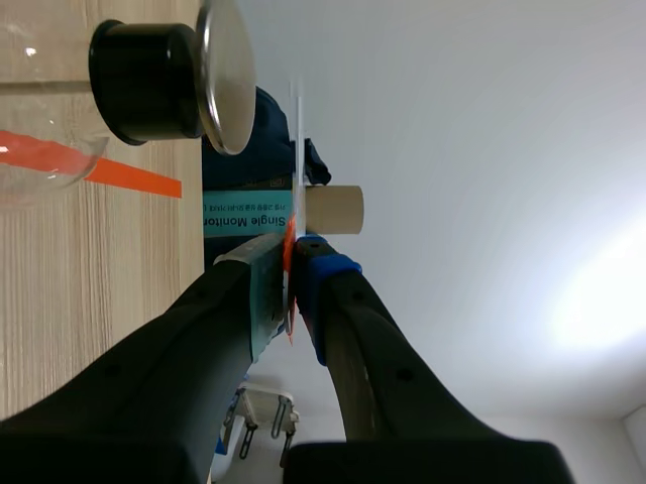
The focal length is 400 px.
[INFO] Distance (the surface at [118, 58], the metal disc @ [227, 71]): 0.1 feet.
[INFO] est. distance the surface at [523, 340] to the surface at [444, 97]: 3.9 feet.
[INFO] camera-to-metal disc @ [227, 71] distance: 0.4 feet.
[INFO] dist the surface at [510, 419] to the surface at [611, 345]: 2.9 feet.
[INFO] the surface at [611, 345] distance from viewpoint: 5.4 feet.
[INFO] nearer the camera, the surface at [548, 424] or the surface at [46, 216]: The surface at [46, 216].
